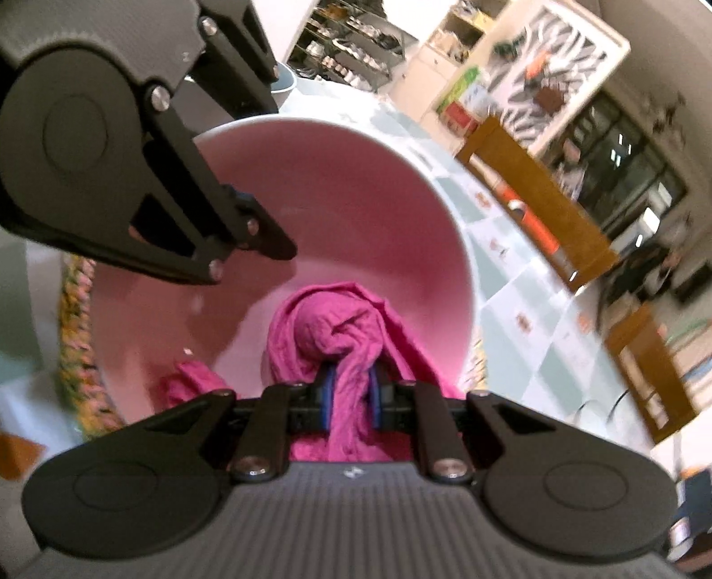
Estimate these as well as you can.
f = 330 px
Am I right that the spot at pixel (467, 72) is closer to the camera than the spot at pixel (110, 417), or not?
no
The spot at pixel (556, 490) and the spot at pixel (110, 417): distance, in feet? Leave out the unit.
0.6
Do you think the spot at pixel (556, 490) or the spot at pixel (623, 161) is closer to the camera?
spot at pixel (556, 490)
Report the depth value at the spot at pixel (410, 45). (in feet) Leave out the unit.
6.8
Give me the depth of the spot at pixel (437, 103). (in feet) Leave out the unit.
7.3
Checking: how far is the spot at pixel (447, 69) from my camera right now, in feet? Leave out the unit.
6.6
